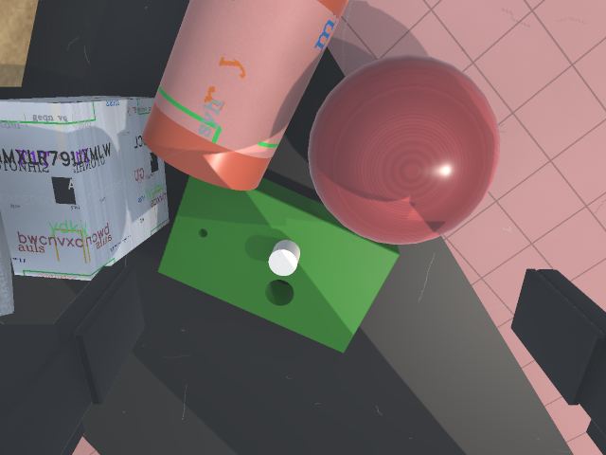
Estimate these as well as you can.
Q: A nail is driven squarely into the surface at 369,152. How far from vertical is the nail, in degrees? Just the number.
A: 23
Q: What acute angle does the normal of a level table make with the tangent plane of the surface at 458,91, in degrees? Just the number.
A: 40
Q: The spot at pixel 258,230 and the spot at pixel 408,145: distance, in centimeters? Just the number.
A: 8.7
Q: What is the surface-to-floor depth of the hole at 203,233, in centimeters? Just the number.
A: 0.6
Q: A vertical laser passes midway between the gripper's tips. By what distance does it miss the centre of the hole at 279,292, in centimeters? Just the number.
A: 4.5
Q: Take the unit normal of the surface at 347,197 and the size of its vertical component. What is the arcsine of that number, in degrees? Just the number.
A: 52
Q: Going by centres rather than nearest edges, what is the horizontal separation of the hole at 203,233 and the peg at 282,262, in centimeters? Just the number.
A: 4.0
